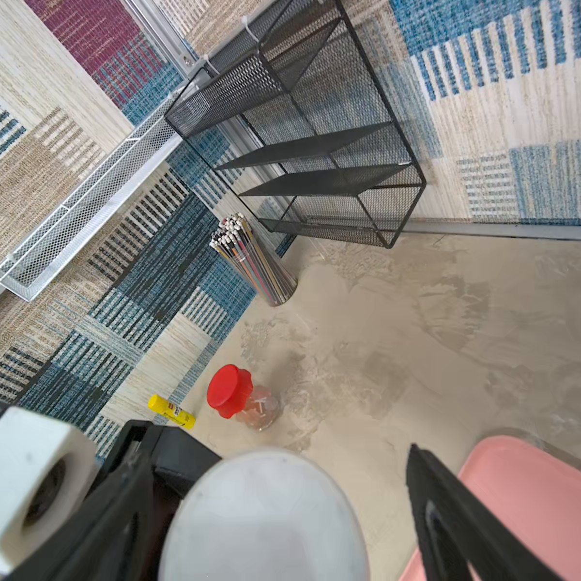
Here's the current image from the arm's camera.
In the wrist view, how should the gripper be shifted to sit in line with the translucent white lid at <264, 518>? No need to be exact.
Left: 5 mm, down: 1 mm.
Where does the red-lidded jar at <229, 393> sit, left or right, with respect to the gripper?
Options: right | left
left
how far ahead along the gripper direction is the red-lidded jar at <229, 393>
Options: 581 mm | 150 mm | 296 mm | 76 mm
296 mm
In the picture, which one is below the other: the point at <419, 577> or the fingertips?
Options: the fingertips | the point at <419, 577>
the point at <419, 577>
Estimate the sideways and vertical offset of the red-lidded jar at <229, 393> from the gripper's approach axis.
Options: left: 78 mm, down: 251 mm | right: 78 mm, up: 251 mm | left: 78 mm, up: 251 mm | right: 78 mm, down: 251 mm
left: 78 mm, down: 251 mm
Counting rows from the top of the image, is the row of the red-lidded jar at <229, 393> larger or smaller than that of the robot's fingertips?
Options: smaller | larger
smaller
